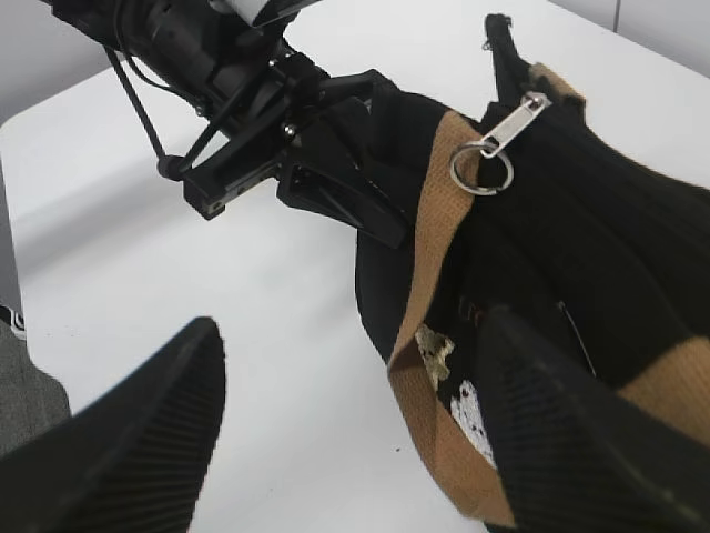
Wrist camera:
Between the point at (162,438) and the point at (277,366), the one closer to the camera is the point at (162,438).
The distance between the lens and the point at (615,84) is 46.4 cm.
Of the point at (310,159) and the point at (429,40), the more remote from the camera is the point at (429,40).
